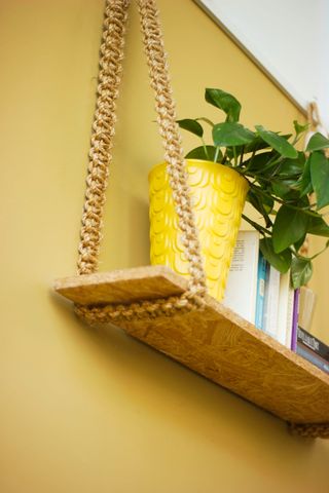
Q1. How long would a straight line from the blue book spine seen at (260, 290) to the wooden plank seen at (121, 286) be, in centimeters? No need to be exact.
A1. 32 cm

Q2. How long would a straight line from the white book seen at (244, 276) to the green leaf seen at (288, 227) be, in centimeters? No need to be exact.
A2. 10 cm

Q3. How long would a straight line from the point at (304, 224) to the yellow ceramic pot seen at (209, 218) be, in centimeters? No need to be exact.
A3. 17 cm

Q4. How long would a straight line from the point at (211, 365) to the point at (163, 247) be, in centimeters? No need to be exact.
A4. 21 cm

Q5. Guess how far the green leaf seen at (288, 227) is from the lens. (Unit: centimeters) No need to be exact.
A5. 167 cm

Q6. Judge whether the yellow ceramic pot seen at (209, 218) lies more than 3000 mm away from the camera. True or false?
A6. False

